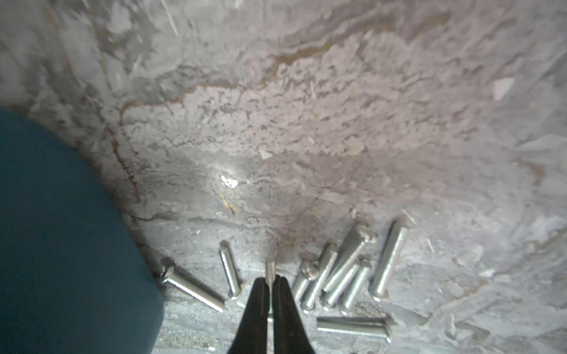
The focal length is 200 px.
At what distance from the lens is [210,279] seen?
0.116m

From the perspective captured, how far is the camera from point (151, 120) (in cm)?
7.5

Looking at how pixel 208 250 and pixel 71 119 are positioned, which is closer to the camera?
pixel 71 119

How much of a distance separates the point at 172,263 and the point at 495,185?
0.502 feet

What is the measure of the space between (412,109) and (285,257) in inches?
3.20

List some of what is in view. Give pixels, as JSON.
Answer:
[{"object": "box", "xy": [61, 229]}]

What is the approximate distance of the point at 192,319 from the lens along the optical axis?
0.138 metres

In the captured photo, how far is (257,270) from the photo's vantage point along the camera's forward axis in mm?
109

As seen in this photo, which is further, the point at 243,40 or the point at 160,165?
the point at 160,165

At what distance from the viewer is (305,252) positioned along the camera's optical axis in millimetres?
100

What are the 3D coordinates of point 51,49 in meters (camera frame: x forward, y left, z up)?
(0.066, 0.074, 0.039)

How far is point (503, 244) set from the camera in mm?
89

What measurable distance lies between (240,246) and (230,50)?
81mm

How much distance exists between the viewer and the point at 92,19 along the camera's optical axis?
0.061m

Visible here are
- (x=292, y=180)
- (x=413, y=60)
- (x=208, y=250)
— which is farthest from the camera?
(x=208, y=250)

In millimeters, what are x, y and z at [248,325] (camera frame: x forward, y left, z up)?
(66, 8, -47)

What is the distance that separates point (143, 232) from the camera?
102 mm

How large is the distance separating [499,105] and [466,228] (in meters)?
0.050
